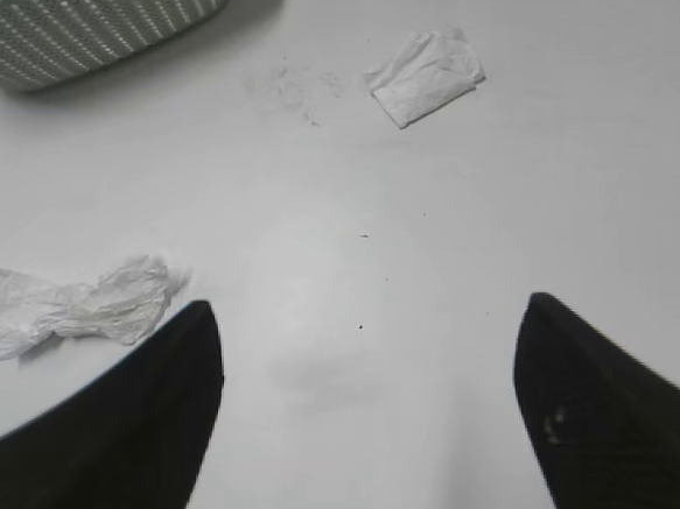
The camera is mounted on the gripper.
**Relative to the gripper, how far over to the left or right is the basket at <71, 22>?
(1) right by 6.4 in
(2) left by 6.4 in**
(2)

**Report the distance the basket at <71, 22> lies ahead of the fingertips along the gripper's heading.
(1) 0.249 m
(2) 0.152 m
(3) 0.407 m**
(1)

